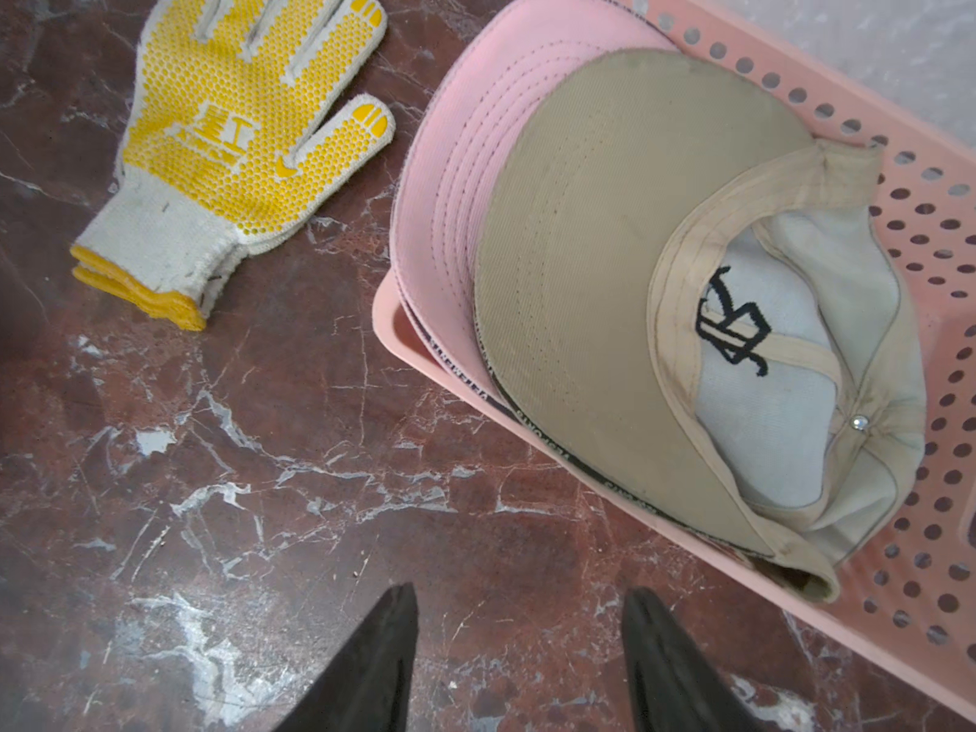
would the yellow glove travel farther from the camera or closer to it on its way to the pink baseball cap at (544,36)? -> Closer
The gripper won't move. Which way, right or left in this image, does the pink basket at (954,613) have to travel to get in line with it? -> Left
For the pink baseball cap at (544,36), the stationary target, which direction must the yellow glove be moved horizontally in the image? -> Right
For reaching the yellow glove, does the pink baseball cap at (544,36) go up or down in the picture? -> Down
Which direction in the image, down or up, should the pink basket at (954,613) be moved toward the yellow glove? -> Up
